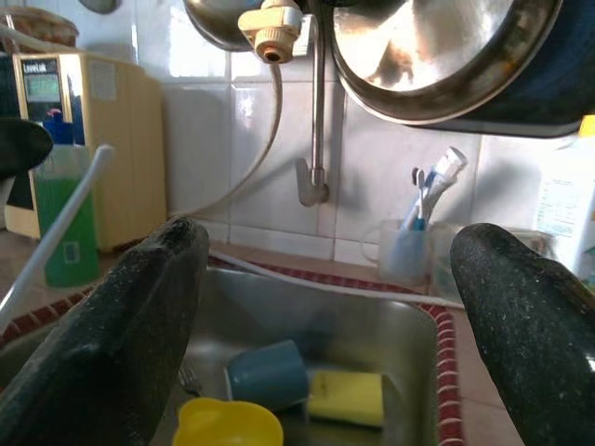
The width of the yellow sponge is 2.5 in.
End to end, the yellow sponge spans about 3.6 in.
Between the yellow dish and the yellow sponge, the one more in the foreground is the yellow dish.
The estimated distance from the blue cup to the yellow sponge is 4.1 in.
